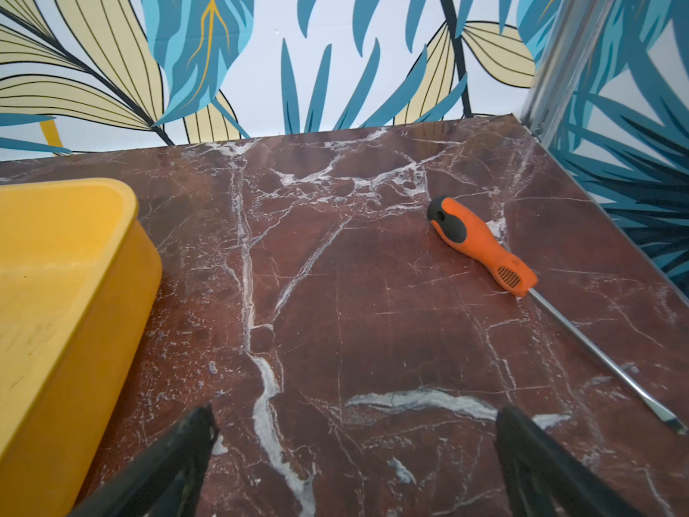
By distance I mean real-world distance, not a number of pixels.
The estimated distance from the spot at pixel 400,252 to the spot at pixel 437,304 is 5.5cm.
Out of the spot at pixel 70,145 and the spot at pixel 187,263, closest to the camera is the spot at pixel 187,263.
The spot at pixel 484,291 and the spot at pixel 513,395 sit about 7.2cm from each other.
